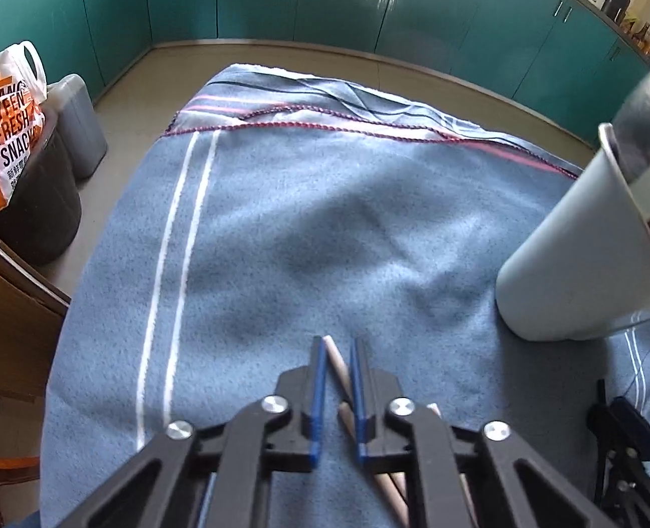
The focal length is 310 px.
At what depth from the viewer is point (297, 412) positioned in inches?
3.16

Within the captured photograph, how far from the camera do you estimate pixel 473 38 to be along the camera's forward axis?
99.8 centimetres

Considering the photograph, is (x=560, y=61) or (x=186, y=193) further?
(x=560, y=61)

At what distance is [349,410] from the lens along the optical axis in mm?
117

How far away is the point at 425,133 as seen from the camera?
0.620 ft

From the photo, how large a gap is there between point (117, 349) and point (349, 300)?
11.2 centimetres

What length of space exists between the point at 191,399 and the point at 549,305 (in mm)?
159

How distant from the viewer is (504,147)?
0.187 metres

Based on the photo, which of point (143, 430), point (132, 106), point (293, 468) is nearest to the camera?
point (293, 468)

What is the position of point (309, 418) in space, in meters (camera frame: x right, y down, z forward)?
(-0.004, 0.042, 0.077)

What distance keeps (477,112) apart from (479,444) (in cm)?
146.6

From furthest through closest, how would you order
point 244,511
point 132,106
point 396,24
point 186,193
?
point 396,24, point 132,106, point 186,193, point 244,511

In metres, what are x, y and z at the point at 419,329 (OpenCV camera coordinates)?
(0.044, 0.031, 0.139)

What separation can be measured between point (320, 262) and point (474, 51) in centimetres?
151.9

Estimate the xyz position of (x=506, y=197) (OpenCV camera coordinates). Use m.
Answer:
(0.119, -0.044, 0.175)

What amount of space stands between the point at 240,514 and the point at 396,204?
154 millimetres

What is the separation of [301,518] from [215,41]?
1.680 meters

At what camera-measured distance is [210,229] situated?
0.145 metres

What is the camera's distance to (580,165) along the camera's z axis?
3.825 feet

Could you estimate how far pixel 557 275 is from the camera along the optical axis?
0.098 m

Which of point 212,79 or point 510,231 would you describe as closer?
point 510,231

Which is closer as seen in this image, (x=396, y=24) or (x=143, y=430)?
(x=143, y=430)

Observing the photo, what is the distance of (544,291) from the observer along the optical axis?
109 mm
